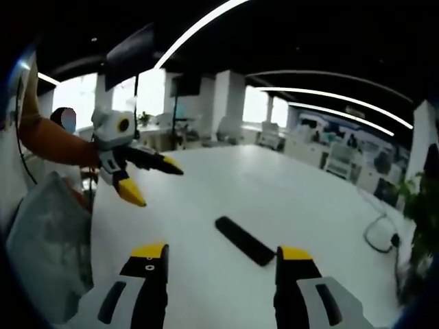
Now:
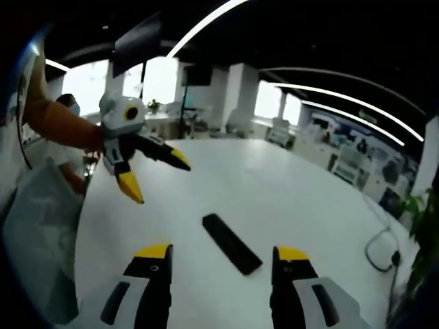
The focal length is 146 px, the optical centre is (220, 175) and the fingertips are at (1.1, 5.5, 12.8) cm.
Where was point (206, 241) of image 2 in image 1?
[220, 241]
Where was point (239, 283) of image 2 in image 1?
[253, 276]
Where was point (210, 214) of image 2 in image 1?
[221, 217]
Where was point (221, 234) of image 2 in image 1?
[232, 233]
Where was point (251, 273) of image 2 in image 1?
[266, 265]
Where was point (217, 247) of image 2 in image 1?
[231, 244]
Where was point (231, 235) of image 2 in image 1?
[242, 233]
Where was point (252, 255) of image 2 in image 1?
[265, 248]
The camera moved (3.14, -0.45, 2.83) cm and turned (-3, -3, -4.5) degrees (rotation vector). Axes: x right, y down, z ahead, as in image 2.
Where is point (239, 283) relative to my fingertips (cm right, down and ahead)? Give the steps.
Same point in image 1: (253, 276)
Lens distortion: too large to triangulate
Estimated depth ≈ 18.0 cm
Right of the camera ≈ 2.8 cm
Down from the camera ≈ 16.8 cm
Offset = (right, down, depth) − fingertips = (2.8, 16.8, 18.0) − (1.1, 5.5, 12.8) = (1.7, 11.3, 5.2) cm
If I closed now, would that point be between the fingertips? no
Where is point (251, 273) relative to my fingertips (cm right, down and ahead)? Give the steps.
Same point in image 1: (266, 265)
Lens distortion: too large to triangulate
Estimated depth ≈ 19.7 cm
Right of the camera ≈ 5.1 cm
Down from the camera ≈ 16.2 cm
Offset = (right, down, depth) − fingertips = (5.1, 16.2, 19.7) − (1.1, 5.5, 12.8) = (4.0, 10.7, 6.9) cm
If I closed now, would that point be between the fingertips? no
